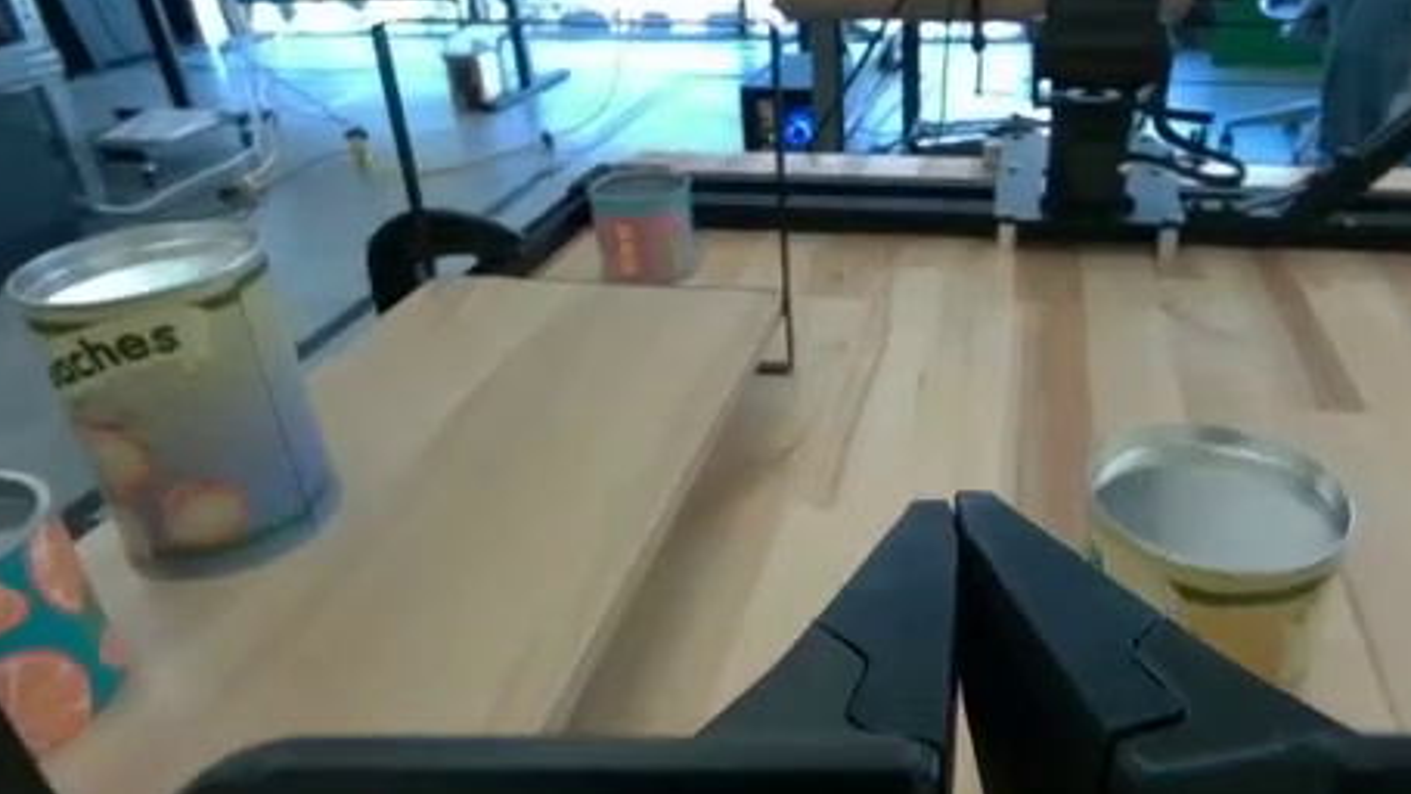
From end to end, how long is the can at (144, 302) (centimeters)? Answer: 11.1 centimetres
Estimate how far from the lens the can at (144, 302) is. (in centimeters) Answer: 28.1 centimetres
